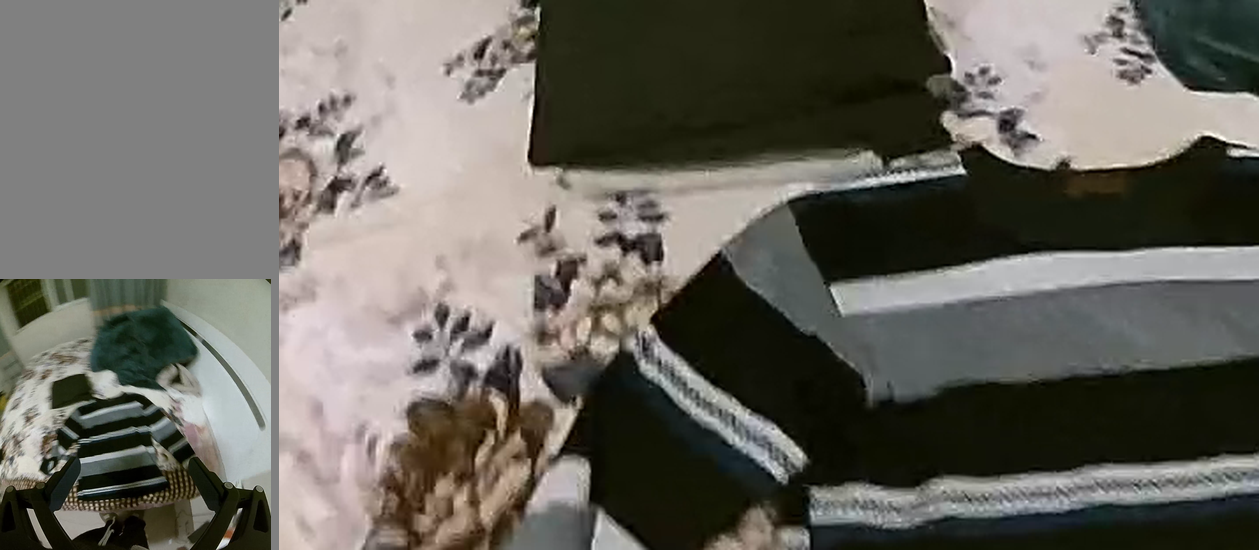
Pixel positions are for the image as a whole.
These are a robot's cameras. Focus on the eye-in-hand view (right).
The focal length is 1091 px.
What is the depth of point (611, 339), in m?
0.753
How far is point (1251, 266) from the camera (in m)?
0.737
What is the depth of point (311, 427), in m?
0.731
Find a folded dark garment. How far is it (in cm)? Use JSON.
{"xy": [724, 35], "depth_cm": 79.8}
